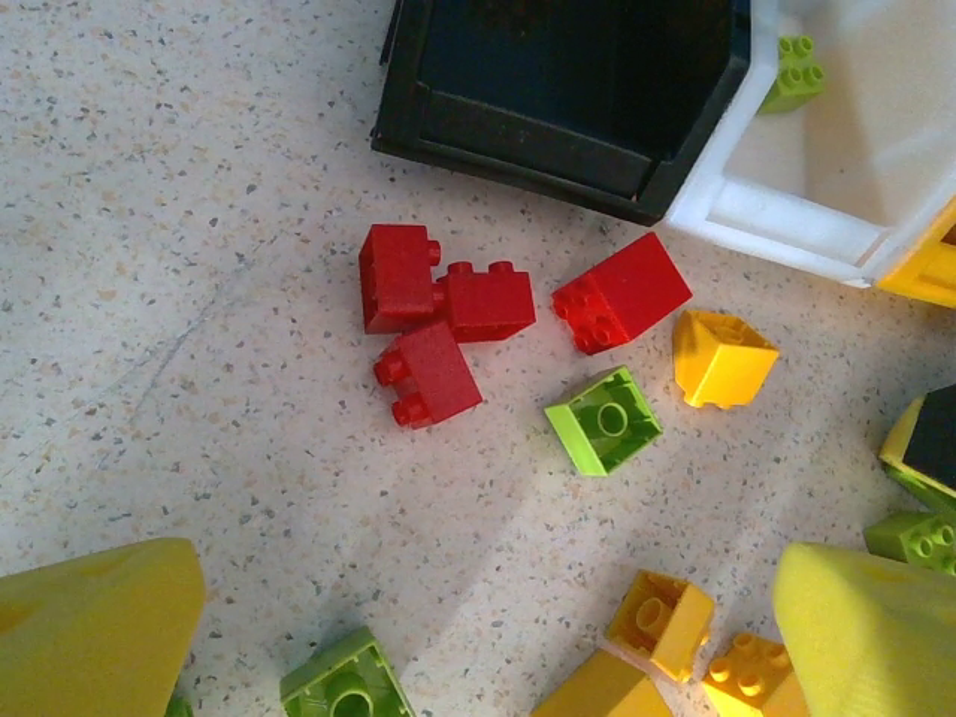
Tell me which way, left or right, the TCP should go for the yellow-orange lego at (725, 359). right
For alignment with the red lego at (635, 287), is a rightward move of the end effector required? yes
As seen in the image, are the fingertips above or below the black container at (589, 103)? below
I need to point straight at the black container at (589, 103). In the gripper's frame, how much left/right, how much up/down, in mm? right: 46 mm, up: 56 mm
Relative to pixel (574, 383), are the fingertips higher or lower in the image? lower
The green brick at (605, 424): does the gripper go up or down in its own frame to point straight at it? down
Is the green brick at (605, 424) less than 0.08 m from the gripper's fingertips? no
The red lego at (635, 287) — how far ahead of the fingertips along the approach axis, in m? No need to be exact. 0.15 m
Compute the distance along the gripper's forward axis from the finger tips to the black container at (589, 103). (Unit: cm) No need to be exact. 23 cm
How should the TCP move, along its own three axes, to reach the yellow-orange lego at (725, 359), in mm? right: 98 mm, down: 37 mm, forward: 148 mm
